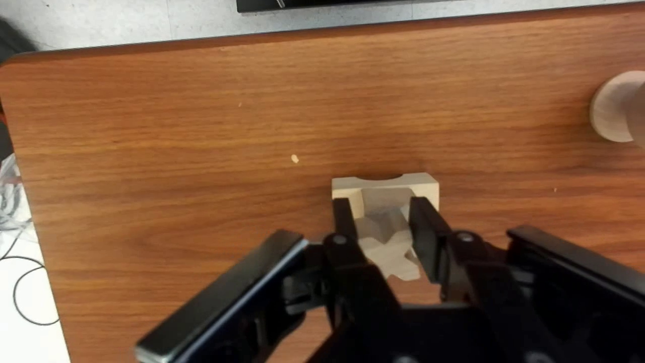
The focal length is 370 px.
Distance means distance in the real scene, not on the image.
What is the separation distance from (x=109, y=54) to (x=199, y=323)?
0.204 meters

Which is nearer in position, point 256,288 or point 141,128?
point 256,288

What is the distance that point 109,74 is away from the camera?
228mm

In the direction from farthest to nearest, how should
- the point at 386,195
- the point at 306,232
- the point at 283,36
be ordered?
1. the point at 306,232
2. the point at 283,36
3. the point at 386,195

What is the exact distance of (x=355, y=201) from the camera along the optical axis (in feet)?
0.670

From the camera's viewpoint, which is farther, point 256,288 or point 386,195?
point 386,195

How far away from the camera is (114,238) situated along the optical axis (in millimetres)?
255

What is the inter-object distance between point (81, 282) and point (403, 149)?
0.800 feet

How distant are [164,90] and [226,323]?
0.601ft

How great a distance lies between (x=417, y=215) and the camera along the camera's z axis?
0.160 m

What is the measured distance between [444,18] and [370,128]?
7.8 centimetres

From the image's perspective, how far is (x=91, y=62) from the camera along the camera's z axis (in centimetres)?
22.7

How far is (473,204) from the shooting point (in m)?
0.235

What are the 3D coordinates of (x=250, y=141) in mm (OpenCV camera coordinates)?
(-45, -25, 234)

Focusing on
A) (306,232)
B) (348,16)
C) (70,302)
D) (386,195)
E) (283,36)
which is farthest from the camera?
(348,16)

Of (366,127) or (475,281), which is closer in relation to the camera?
(475,281)

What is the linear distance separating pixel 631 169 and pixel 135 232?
1.046 feet

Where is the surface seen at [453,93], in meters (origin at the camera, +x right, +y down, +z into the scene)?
(0.078, -0.053, 0.220)

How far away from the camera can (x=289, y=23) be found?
915 mm

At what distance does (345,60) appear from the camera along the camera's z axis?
8.63 inches

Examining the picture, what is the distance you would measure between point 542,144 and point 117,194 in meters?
0.272

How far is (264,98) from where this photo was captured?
0.227 meters

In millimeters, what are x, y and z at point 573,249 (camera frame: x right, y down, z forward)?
(81, 22, 119)
